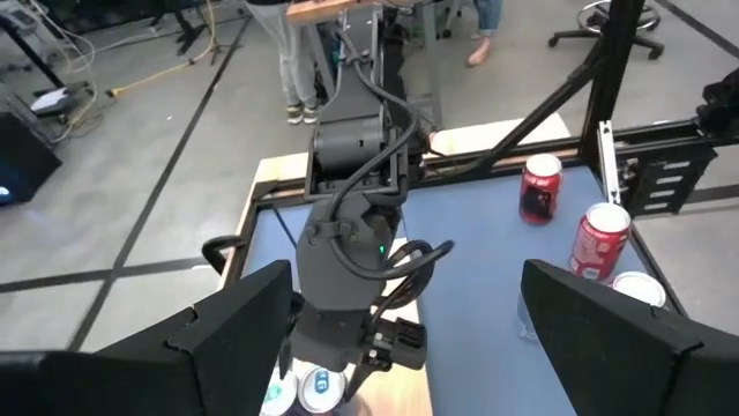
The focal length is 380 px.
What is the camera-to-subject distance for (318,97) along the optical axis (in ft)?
8.445

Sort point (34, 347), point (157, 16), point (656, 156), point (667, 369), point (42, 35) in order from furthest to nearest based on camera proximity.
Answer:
1. point (157, 16)
2. point (42, 35)
3. point (34, 347)
4. point (656, 156)
5. point (667, 369)

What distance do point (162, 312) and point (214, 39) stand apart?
3373 millimetres

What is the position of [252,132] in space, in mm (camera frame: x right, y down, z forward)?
(-891, -586, 2757)

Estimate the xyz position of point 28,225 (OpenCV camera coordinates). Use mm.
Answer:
(-2351, 97, 2522)

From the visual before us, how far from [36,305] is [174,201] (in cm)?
87.6

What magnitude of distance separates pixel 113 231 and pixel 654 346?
277.3 cm

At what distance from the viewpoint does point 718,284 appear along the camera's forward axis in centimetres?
134.2

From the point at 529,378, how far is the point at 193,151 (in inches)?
109.27

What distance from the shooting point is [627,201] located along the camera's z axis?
817mm

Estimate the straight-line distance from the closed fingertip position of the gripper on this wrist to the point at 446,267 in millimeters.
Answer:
580

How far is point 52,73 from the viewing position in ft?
11.656

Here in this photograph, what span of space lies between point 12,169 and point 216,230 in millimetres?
1810

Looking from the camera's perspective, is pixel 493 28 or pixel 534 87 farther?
pixel 493 28

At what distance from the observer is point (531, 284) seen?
0.338ft

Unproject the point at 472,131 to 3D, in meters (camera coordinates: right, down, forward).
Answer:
(0.245, -0.198, 0.917)

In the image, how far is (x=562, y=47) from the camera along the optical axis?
103.88 inches

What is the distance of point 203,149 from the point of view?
107.30 inches

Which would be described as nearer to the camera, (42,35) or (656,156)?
(656,156)

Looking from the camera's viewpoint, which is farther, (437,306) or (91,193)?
(91,193)

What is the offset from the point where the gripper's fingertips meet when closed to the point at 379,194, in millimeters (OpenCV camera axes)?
(-5, -32, 166)

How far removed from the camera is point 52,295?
6.612 ft

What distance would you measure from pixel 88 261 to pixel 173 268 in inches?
24.66

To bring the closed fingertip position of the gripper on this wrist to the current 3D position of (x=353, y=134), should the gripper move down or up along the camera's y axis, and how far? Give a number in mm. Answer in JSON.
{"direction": "up", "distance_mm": 80}

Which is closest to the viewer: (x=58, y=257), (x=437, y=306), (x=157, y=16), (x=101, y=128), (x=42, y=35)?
(x=437, y=306)

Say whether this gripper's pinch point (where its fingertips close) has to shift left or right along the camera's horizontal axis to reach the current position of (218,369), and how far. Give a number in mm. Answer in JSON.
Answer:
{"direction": "left", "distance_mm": 38}

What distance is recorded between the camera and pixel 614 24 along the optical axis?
1.864ft
